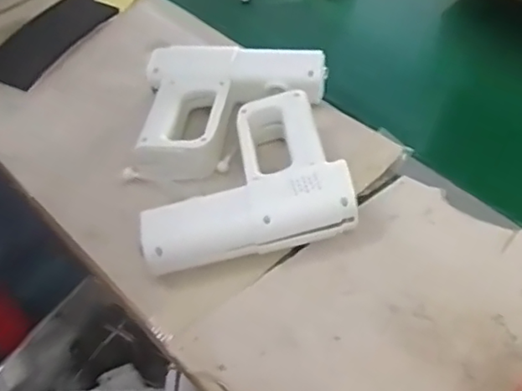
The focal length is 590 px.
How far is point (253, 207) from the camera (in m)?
0.592
